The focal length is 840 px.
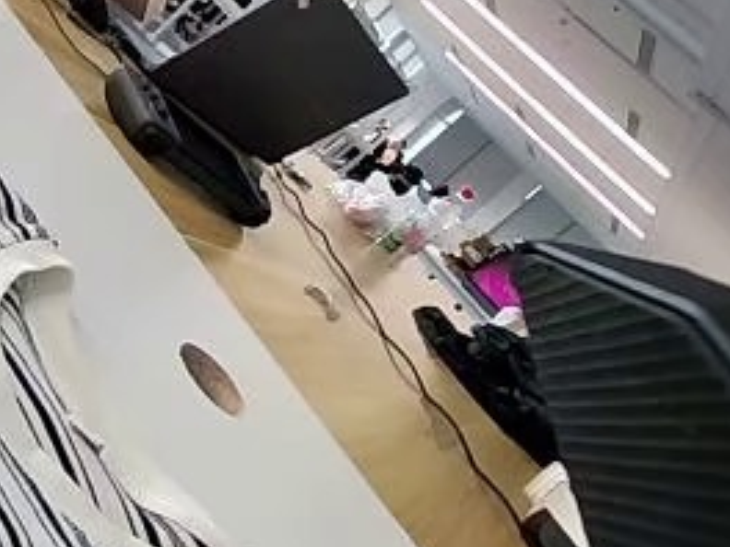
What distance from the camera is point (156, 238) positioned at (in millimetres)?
522

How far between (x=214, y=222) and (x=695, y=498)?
634mm

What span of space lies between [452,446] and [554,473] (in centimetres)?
8.8

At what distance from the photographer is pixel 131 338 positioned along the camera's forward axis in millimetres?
397

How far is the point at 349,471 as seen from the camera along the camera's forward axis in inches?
20.23

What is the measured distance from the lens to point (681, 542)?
0.251 feet

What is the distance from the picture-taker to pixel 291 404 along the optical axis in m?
0.507

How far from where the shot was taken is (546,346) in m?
0.097

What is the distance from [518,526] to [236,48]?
23.13 inches

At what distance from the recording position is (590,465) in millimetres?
90

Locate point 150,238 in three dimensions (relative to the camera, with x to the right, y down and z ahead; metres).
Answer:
(-0.135, -0.021, 0.517)

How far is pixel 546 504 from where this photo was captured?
2.498 ft

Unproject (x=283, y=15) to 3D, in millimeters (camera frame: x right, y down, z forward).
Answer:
(-92, -295, 940)

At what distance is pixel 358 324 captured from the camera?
2.796 ft

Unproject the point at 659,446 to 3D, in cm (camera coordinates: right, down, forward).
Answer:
(2.4, 1.4, 7.8)
